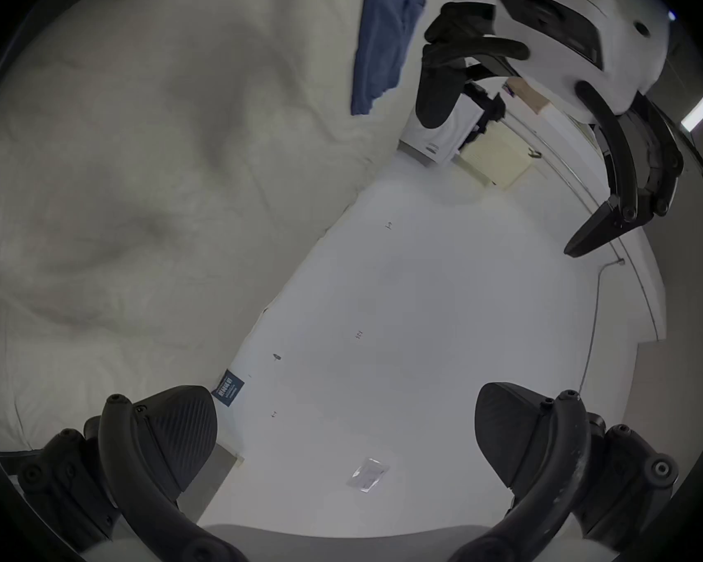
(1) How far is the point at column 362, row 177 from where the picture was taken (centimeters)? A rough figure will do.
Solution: 108 cm
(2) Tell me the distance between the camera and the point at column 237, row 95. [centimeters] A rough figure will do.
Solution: 23 cm
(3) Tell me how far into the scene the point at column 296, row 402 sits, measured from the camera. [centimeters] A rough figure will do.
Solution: 107 cm
